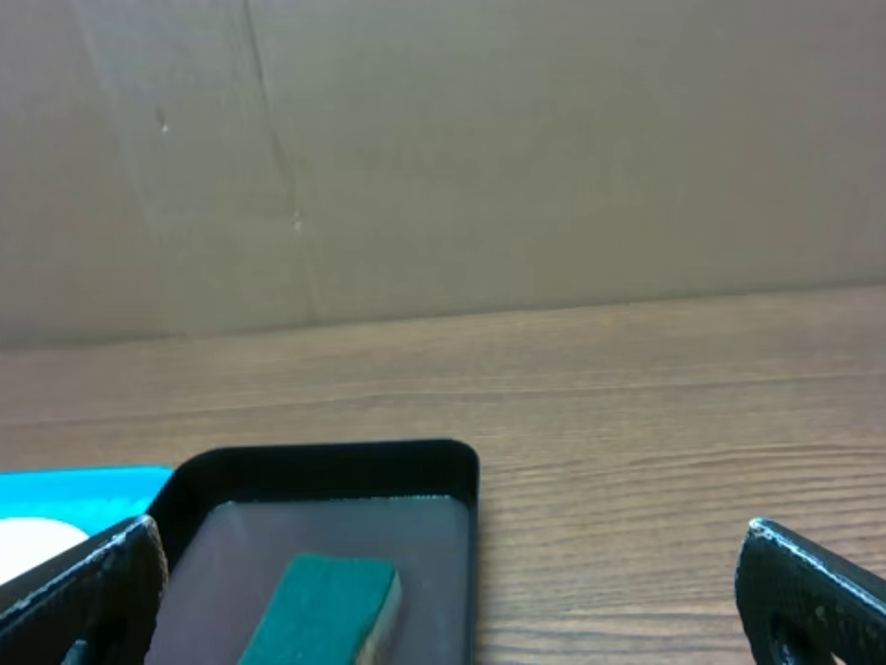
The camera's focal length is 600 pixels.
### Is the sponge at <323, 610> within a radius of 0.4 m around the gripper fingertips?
Yep

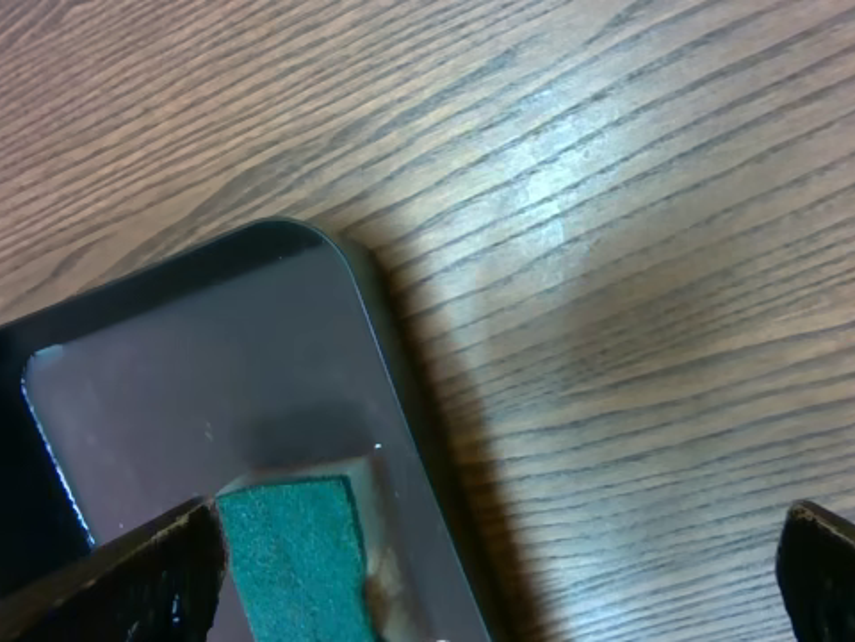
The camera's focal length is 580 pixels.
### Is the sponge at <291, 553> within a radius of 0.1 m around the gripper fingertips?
Nope

